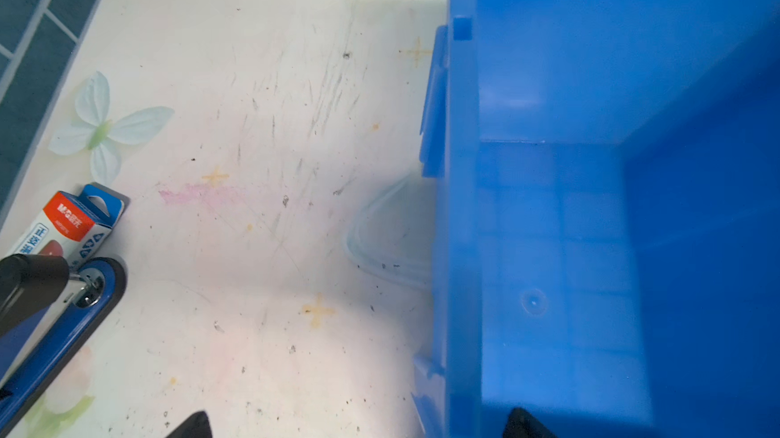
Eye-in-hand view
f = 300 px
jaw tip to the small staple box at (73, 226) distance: 26.5 cm
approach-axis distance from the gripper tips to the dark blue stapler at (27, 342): 8.7 cm
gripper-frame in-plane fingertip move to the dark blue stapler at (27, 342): left 21.9 cm; down 5.5 cm
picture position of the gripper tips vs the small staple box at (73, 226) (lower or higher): lower
